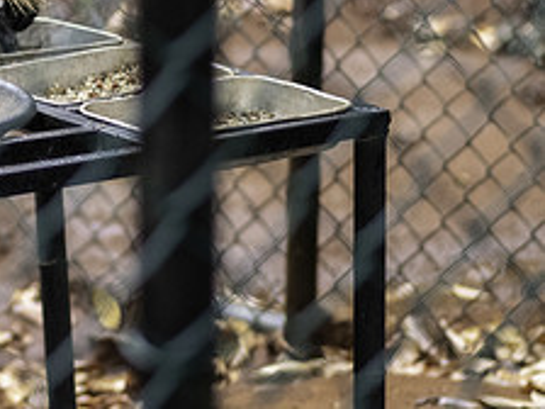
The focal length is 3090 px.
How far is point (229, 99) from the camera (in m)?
3.29
